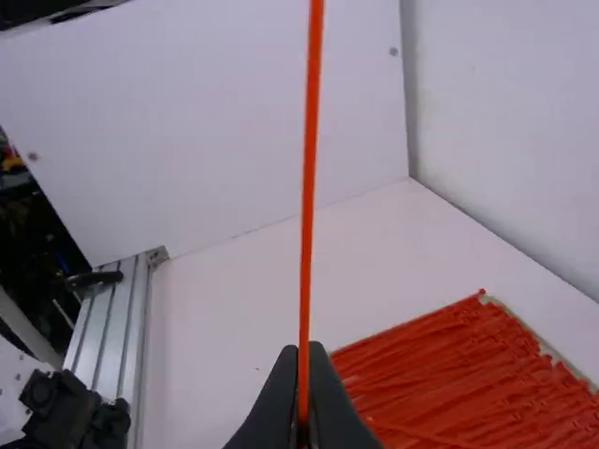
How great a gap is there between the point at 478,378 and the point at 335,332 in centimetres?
20.6

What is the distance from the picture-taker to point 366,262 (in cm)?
69.4

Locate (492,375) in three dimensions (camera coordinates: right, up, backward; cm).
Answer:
(24.0, -18.4, -45.5)

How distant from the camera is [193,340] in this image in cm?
61.6

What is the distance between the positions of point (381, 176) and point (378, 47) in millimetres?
289

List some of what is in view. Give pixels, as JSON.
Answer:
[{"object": "strap", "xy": [308, 187]}]

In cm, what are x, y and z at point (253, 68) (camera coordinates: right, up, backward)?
(-9.0, 30.2, -69.0)

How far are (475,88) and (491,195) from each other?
0.200 meters

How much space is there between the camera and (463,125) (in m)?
0.714

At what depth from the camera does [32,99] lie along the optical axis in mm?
609

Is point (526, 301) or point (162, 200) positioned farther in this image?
point (162, 200)

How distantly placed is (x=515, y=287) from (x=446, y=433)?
10.89 inches

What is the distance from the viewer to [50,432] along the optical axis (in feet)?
1.048

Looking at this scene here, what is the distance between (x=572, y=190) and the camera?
536 millimetres

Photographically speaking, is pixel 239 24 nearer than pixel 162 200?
Yes

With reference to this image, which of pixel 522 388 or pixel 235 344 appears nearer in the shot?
pixel 522 388

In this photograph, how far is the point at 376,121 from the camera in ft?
2.722

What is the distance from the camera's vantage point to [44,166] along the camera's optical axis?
0.666m
